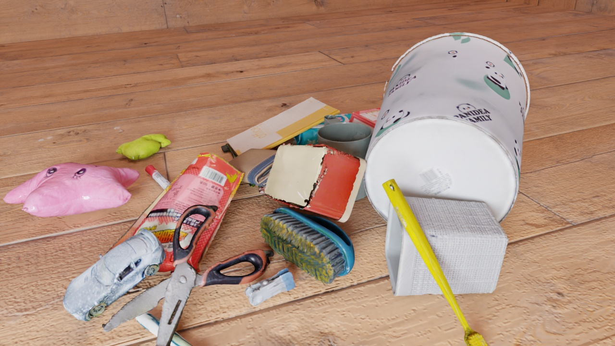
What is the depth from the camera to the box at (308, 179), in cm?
59.7
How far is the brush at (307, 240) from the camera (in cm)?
55.4
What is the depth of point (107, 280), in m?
0.49
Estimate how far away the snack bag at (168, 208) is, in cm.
61.5
